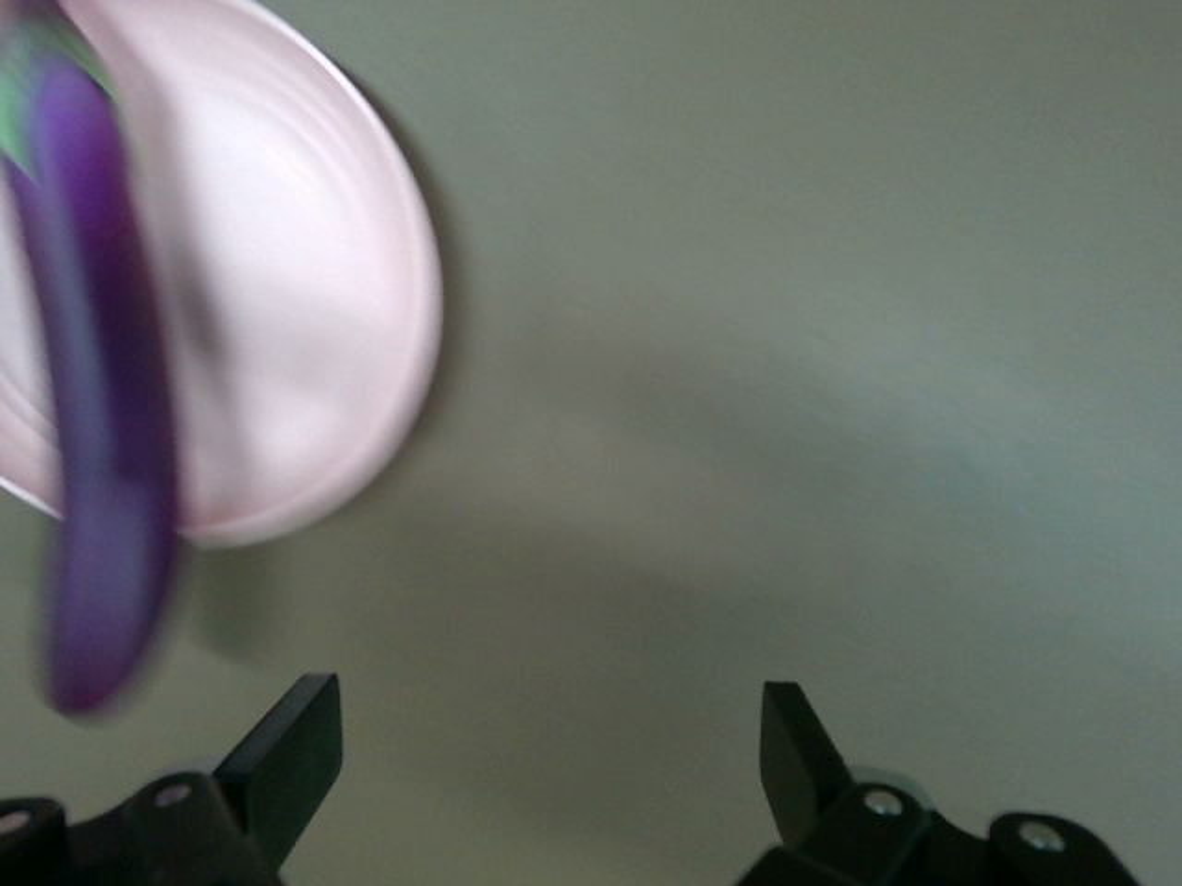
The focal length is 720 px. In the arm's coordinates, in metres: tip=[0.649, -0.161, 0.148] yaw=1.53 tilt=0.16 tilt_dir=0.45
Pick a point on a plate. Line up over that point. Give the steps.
Plate: pixel (292, 257)
Spot straight below the gripper: (545, 517)
Error right in the image ≈ -0.092 m
Error up in the image ≈ 0.109 m
Image right, in the arm's axes = (cos(yaw), sin(yaw)) = (cos(1.53), sin(1.53)) = (0.041, 0.999)
Image up, in the arm's axes = (-sin(yaw), cos(yaw)) = (-0.999, 0.041)
Move = error right × image right + error up × image up = -0.092 × (0.041, 0.999) + 0.109 × (-0.999, 0.041) = (-0.113, -0.087) m
New position = tip + move = (0.649, -0.161) + (-0.113, -0.087) = (0.536, -0.248) m
Length of the move = √((-0.113)² + (-0.087)²) = 0.143 m
Lined up before moving (within 0.02 m)? 0.143 ≥ 0.02, so no
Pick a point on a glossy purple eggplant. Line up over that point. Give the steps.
Glossy purple eggplant: pixel (63, 148)
Spot straight below the gripper: (545, 517)
Error right in the image ≈ -0.140 m
Error up in the image ≈ 0.141 m
Image right, in the arm's axes = (cos(yaw), sin(yaw)) = (cos(1.53), sin(1.53)) = (0.041, 0.999)
Image up, in the arm's axes = (-sin(yaw), cos(yaw)) = (-0.999, 0.041)
Move = error right × image right + error up × image up = -0.140 × (0.041, 0.999) + 0.141 × (-0.999, 0.041) = (-0.147, -0.134) m
New position = tip + move = (0.649, -0.161) + (-0.147, -0.134) = (0.502, -0.295) m
Length of the move = √((-0.147)² + (-0.134)²) = 0.199 m
Lined up before moving (within 0.02 m)? 0.199 ≥ 0.02, so no
